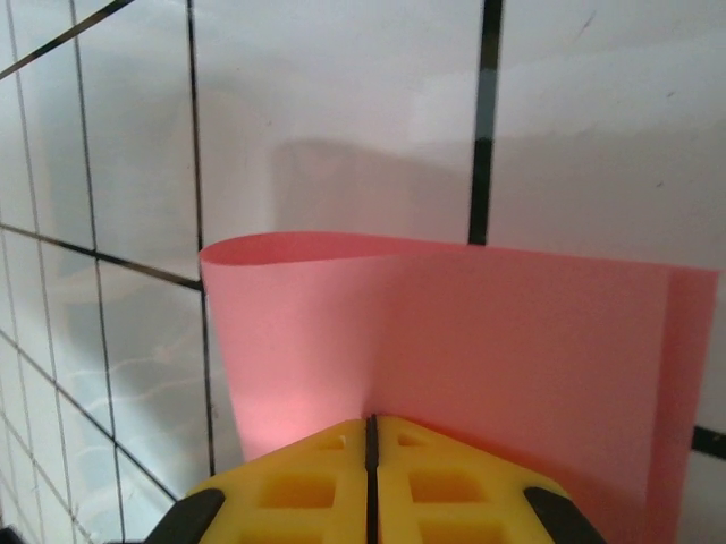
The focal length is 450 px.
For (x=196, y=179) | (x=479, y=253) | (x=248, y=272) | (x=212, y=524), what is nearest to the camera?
(x=212, y=524)

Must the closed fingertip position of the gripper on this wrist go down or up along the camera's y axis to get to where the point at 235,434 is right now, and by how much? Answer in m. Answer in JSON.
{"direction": "down", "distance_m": 0.019}

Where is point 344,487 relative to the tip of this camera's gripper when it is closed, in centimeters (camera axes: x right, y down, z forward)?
(-0.5, -0.4, -2.9)

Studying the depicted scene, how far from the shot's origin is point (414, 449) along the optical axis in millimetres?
74

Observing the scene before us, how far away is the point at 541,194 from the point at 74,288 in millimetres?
256

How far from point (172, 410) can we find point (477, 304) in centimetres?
14.9

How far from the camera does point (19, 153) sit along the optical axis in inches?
11.09

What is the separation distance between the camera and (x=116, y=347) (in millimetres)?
215

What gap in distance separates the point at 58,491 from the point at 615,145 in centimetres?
42.4

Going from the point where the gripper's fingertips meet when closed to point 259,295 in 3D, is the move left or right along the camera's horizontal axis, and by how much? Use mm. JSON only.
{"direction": "left", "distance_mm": 27}

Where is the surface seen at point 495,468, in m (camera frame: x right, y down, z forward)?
(0.020, 0.029, 0.068)

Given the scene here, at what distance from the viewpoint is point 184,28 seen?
13.8 centimetres

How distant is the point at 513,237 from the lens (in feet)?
0.26

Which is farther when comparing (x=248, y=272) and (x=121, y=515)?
(x=121, y=515)

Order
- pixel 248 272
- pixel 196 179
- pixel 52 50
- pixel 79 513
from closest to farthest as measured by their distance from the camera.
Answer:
pixel 248 272 < pixel 196 179 < pixel 52 50 < pixel 79 513

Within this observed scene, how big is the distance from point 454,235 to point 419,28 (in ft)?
0.13

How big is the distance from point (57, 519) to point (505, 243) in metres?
0.43

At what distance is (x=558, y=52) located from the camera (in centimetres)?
6.9

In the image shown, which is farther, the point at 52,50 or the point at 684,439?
the point at 52,50

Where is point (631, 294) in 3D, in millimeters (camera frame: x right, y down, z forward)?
(40, 3, 66)

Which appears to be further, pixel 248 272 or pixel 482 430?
pixel 248 272

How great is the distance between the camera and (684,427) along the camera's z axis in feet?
0.21

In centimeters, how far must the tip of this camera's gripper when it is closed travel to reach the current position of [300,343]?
2.8

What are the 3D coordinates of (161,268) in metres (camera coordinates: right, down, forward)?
(-0.077, -0.003, 0.171)

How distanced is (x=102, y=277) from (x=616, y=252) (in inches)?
8.62

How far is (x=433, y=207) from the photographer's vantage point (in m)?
0.09

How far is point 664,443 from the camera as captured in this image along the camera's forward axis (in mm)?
67
